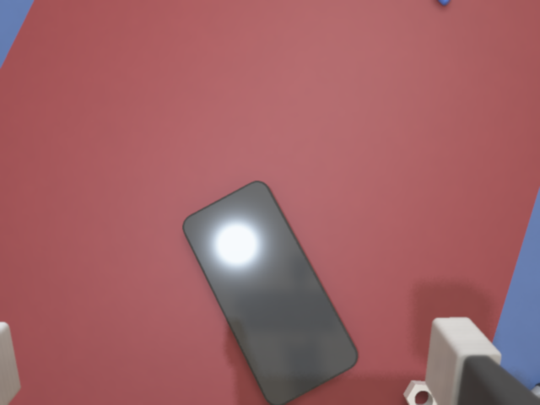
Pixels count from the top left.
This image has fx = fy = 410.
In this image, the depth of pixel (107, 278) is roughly 314 mm.
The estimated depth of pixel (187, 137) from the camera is 327 mm.
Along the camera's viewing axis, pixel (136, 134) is 330 mm out.
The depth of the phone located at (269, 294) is 295 mm.
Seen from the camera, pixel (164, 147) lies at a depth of 327 mm.
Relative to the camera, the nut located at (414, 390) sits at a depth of 276 mm.
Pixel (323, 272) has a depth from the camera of 303 mm.
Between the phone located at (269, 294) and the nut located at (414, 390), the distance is 117 mm.
